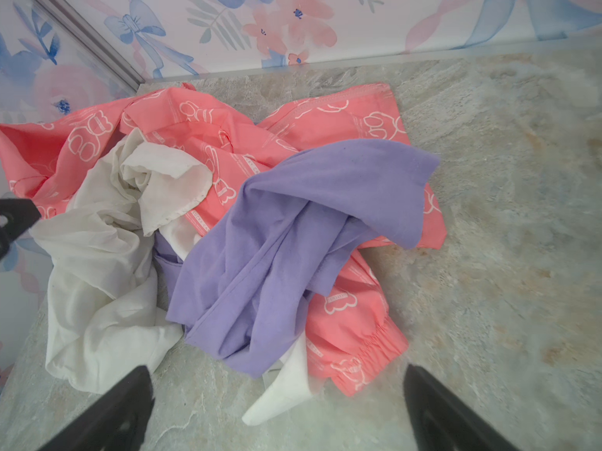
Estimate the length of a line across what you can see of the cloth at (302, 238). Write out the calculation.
Physical span ≈ 10.7 cm
Opposite edges: (251, 177), (336, 278)
Span in pixels = sqrt((336 - 251)^2 + (278 - 177)^2) = 132 px
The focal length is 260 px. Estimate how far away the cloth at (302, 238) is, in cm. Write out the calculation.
Distance = focal length * physical span / span in pixels = 260 * 10.7 / 132 = 21.1 cm
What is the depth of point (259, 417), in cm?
25.1
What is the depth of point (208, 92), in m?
0.48
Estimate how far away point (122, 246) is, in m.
0.30
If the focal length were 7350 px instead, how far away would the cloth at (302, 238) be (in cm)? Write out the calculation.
Distance = focal length * physical span / span in pixels = 7350 * 10.7 / 132 = 595.8 cm
